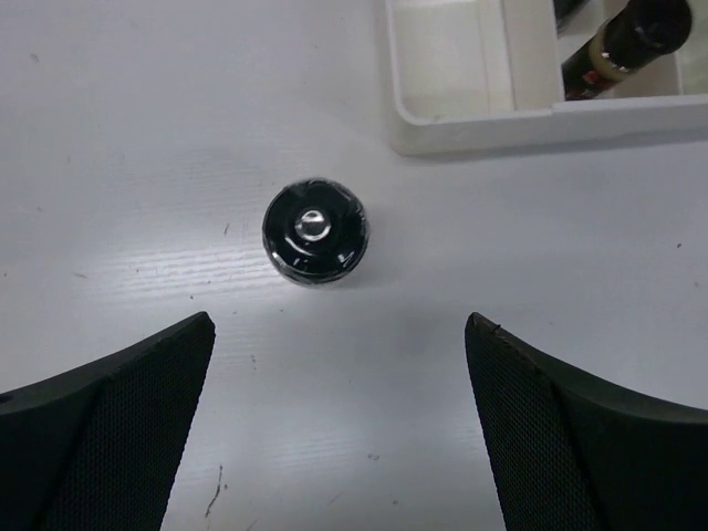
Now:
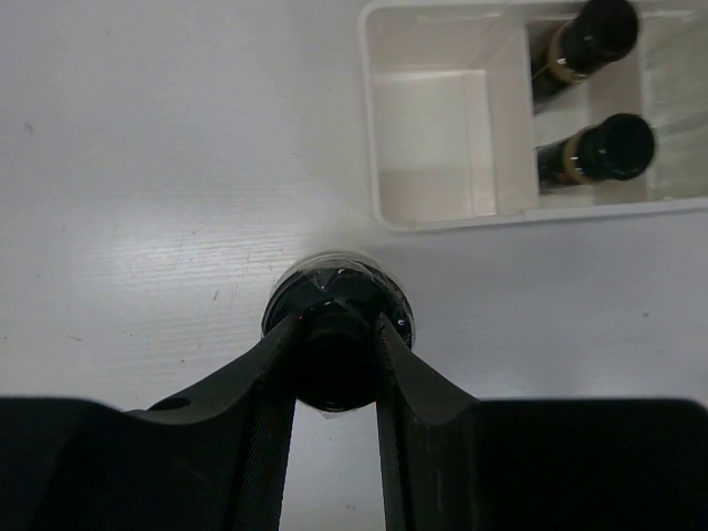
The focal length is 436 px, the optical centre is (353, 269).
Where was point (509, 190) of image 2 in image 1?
[531, 108]
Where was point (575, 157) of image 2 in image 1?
[604, 53]
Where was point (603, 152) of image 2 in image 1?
[638, 29]
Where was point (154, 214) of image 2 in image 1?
[162, 146]
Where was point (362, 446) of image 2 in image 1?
[385, 391]
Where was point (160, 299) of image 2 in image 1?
[169, 234]
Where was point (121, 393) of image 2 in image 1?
[127, 335]
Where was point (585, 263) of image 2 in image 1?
[615, 192]
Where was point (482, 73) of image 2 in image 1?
out of view
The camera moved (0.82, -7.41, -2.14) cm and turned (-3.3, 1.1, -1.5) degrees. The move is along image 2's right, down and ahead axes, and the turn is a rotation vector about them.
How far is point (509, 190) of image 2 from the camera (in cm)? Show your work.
Same point in image 1: (531, 108)
Lens distortion: small
With the camera's turn undone = (531, 108) rotated by (3.3, -1.1, 1.5) degrees = (530, 85)
Parallax in y = 85 - 190 = -105 px
Pixels from centre = 85 - 269 = -184 px
Depth = (focal length * move down - pixels from centre * move ahead) / parallax = (436 * (-7.41) - (-184) * (-2.14)) / (-105) = (-3230.76 - 393.76) / (-105) = -3624.52 / (-105) = 34.5 cm
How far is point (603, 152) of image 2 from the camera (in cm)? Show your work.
Same point in image 1: (638, 29)
Lens distortion: small
With the camera's turn undone = (638, 29) rotated by (3.3, -1.1, 1.5) degrees = (642, 6)
Parallax in y = 6 - 152 = -146 px
Pixels from centre = 6 - 269 = -263 px
Depth = (focal length * move down - pixels from centre * move ahead) / parallax = (436 * (-7.41) - (-263) * (-2.14)) / (-146) = (-3230.76 - 562.82) / (-146) = -3793.58 / (-146) = 26.0 cm
